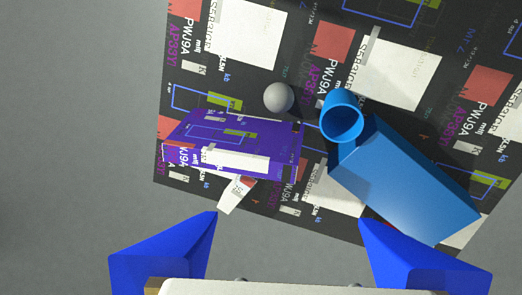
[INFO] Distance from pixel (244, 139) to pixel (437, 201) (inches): 10.1
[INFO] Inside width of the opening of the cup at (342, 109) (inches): 1.8
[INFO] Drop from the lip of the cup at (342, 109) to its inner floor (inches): 2.3
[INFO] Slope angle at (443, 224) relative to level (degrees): 0
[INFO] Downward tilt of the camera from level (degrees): 59
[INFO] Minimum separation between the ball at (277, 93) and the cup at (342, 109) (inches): 1.5
